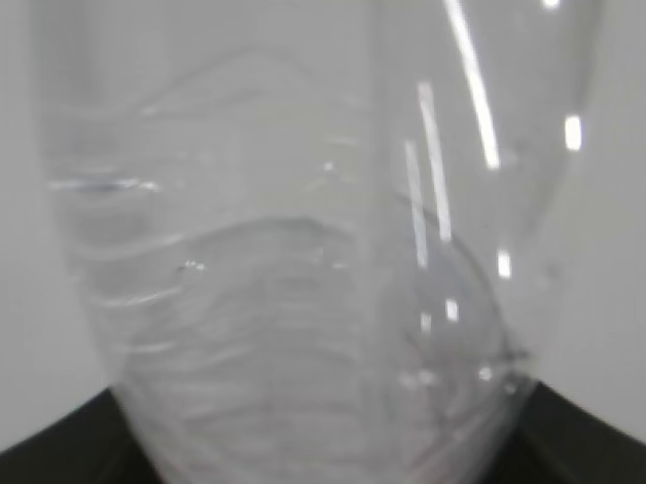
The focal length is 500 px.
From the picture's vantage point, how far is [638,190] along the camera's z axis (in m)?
0.252

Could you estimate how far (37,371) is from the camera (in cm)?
30.6

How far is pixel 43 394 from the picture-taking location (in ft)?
0.999

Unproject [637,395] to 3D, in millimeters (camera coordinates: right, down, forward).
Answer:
(149, 72, 243)

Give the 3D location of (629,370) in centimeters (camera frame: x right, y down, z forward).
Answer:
(14.7, 6.2, 24.6)

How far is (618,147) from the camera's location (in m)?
0.257

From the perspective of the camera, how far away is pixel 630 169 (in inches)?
10.01

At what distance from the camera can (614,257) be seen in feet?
0.828

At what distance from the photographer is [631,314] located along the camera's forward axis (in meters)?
0.248

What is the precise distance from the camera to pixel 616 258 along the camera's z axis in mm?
252

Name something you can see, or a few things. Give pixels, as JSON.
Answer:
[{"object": "clear bottle", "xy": [303, 253]}]
